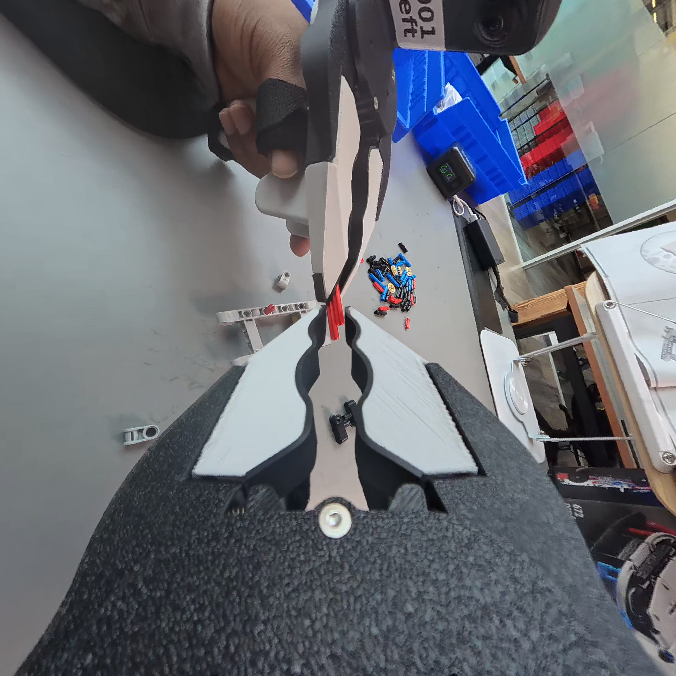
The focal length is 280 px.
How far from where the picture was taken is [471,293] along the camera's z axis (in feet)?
1.69

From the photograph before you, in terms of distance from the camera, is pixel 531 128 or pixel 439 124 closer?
pixel 439 124

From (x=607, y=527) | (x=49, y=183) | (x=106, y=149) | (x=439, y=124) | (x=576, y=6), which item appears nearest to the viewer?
(x=49, y=183)

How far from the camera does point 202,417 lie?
0.08 m

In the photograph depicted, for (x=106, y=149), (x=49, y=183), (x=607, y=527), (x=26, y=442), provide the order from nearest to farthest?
1. (x=26, y=442)
2. (x=49, y=183)
3. (x=106, y=149)
4. (x=607, y=527)

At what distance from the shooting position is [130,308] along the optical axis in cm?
16.7

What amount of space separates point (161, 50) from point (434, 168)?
460 millimetres

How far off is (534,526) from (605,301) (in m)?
0.47

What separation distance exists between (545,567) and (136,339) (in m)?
0.20

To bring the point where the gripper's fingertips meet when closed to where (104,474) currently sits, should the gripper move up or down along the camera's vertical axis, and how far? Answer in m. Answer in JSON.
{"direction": "down", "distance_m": 0.082}

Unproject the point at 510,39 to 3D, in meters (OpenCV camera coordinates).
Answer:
(0.085, -0.148, 0.141)

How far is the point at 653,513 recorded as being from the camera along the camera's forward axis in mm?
378

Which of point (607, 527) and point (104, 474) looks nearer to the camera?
point (104, 474)

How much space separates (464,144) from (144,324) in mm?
642

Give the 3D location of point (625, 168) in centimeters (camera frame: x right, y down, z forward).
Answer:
(323.2, -190.0, 318.5)

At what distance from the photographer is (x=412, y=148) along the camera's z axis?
1.727 ft

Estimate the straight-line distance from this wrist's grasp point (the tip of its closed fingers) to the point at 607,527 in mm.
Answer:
542

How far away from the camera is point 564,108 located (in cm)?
382.6

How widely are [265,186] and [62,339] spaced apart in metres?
0.13

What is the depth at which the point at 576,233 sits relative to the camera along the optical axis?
418.7 cm

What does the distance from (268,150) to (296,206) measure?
3.1 cm

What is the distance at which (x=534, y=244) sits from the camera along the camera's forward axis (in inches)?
174.83

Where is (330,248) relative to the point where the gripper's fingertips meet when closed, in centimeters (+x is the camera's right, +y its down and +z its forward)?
(-0.4, -3.1, -0.9)

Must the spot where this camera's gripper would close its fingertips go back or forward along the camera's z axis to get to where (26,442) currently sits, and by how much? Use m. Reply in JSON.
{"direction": "back", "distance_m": 0.026}

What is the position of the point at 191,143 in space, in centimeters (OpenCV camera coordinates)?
(-11.6, -15.4, 22.5)

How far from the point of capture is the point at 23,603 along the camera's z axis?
0.374 ft

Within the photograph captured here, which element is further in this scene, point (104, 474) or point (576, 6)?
point (576, 6)
